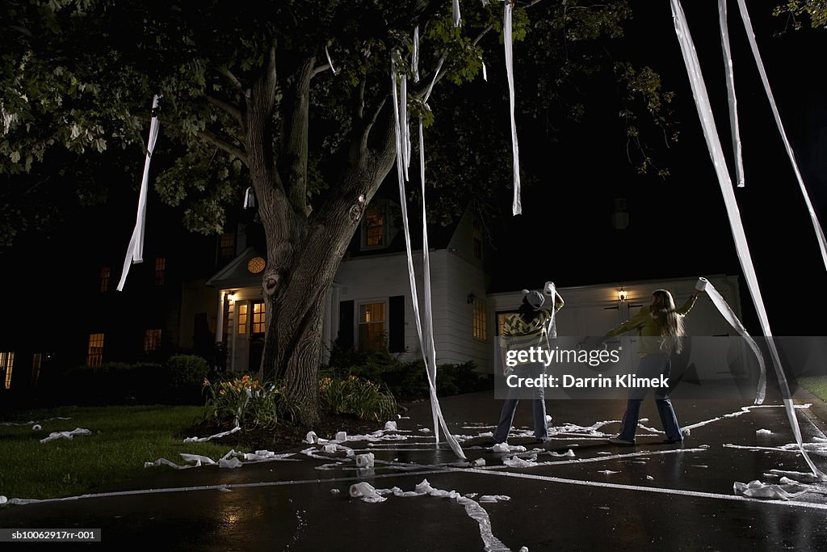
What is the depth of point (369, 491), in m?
4.38
